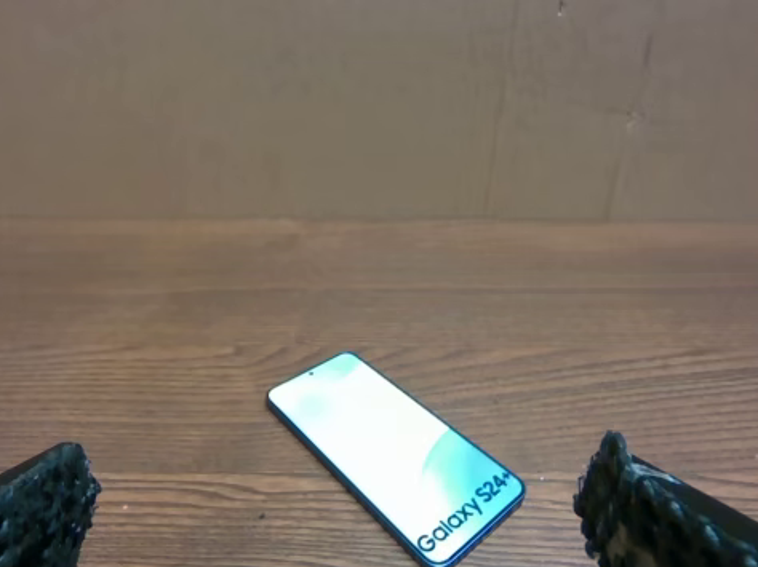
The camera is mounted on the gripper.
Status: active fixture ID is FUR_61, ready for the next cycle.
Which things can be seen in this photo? Smartphone, wood-grain surface, plain brownish backdrop, two gripper fingers
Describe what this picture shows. A smartphone with a bright screen reading "Galaxy S24+" lies on a brown wood-grain surface, with two dark, textured gripper fingers at the lower edges.
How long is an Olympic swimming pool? An Olympic swimming pool is 50 metres long.
Distance the end effector must still advance to draw even with the phone at (395, 455) (centimetres)? Leave out the unit. 15.5
What direction, left or right, puts the gripper in line with the phone at (395, 455)? right
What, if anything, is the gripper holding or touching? Nothing
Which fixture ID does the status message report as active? The active fixture ID is FUR_61.
